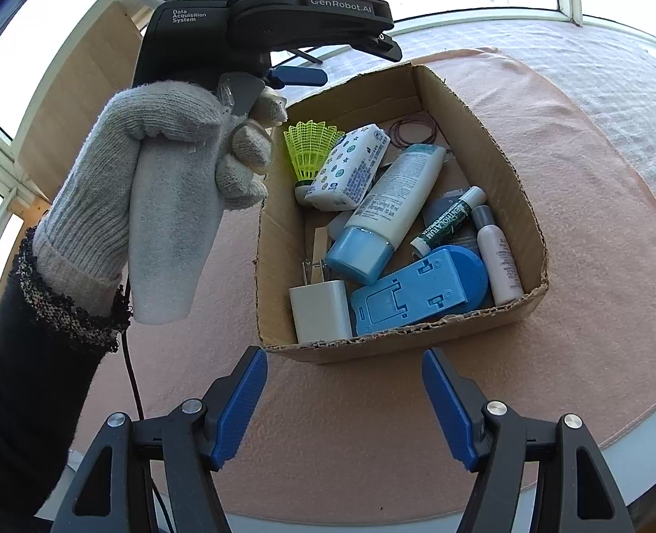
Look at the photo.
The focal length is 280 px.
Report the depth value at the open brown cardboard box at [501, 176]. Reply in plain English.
The open brown cardboard box at [501, 176] has a depth from the camera of 15.1 cm.
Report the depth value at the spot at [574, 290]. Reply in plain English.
The spot at [574, 290] has a depth from the camera of 14.4 cm.
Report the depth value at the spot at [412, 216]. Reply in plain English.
The spot at [412, 216] has a depth from the camera of 19.4 cm.
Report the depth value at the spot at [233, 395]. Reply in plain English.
The spot at [233, 395] has a depth from the camera of 8.0 cm.
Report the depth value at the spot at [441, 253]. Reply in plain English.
The spot at [441, 253] has a depth from the camera of 16.7 cm.
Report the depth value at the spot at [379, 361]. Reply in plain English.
The spot at [379, 361] has a depth from the camera of 18.7 cm.
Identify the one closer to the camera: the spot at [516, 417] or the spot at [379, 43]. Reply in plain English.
Between the spot at [516, 417] and the spot at [379, 43], the one more in the foreground is the spot at [516, 417].
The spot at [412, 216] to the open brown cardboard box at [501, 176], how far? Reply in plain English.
The Euclidean distance from the spot at [412, 216] to the open brown cardboard box at [501, 176] measures 7.1 cm.
